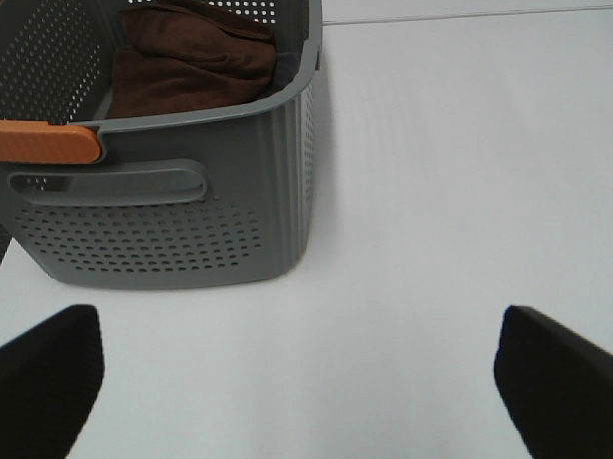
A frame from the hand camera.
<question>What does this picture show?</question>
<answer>It shows a grey perforated basket holding dark brown fabric on a white surface, with two dark gripper tips at the lower edges.</answer>
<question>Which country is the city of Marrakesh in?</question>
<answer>Marrakesh is in Morocco.</answer>
<question>Using depth, how far is the crumpled brown towel at (193, 56) from the surface at (285, 59)? Round it.</question>
<answer>~10 cm.</answer>
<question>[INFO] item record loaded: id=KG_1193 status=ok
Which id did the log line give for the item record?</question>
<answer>KG_1193</answer>
<question>How much distance separates the camera from the crumpled brown towel at (193, 56)? Round it.</question>
<answer>~49 cm.</answer>
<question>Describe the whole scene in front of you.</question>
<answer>A grey plastic basket with perforated sides and an orange handle piece sits at the upper left on a plain white surface. Dark brown crumpled fabric lies inside it. The dark tips of my gripper show at the lower left and lower right, and the rest of the surface is empty.</answer>
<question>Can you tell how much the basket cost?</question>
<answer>No, I can't tell its price from the photo.</answer>
